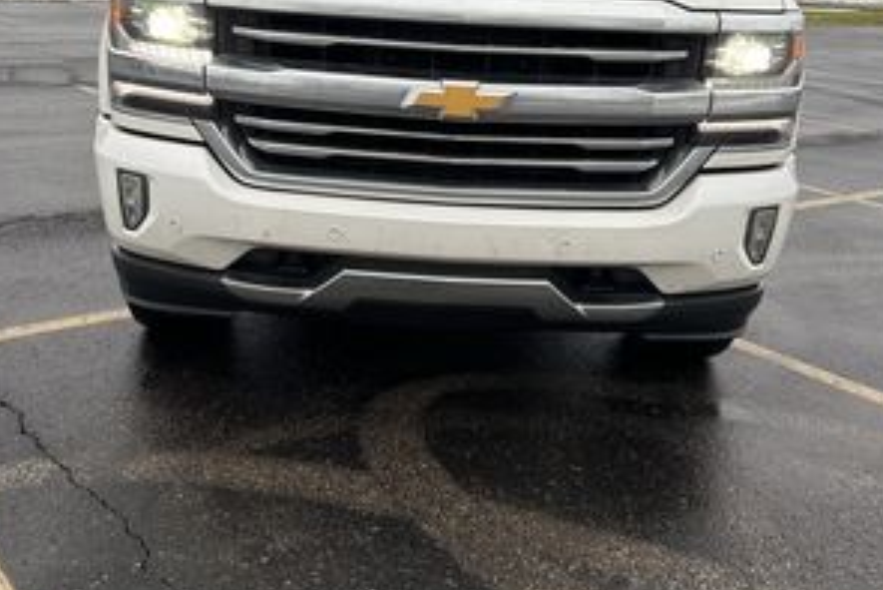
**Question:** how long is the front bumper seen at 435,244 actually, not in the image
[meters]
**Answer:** 1.86

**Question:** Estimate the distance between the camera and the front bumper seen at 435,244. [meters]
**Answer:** 3.60

